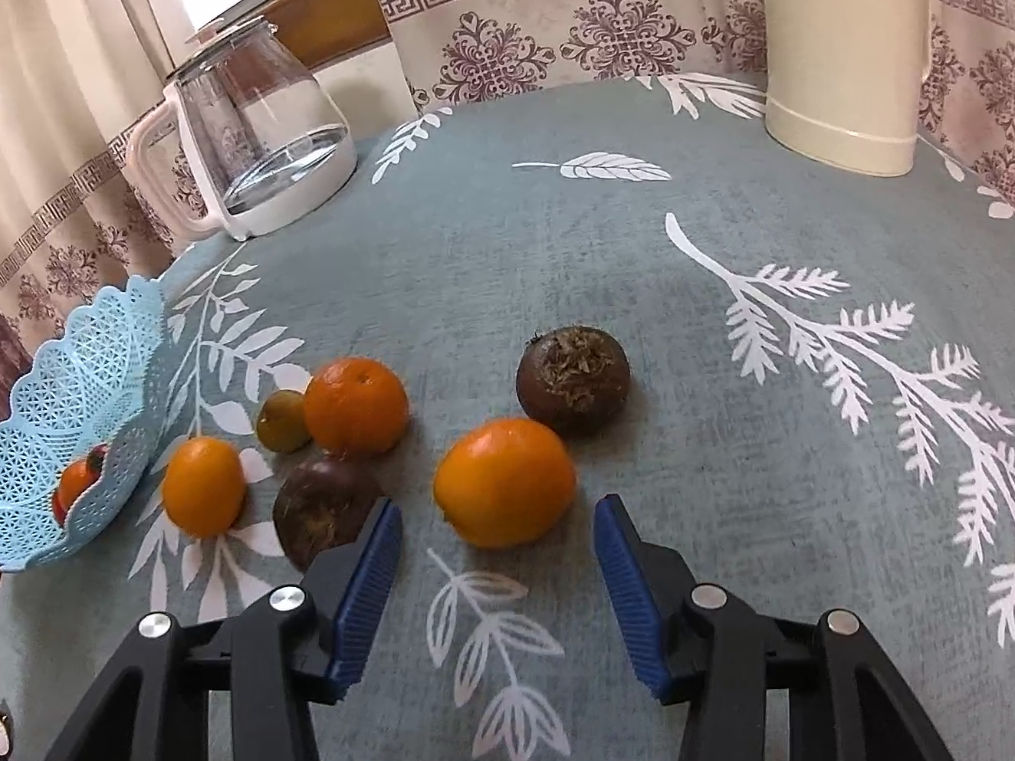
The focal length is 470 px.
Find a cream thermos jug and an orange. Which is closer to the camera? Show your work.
Cream thermos jug: at (819, 58), depth ≈ 19.1 cm
Orange: at (504, 483), depth ≈ 12.8 cm
Compare the depths: 12.8 < 19.1
Closer to the camera: orange
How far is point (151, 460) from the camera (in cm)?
22.1
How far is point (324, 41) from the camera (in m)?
0.443
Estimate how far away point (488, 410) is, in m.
0.180
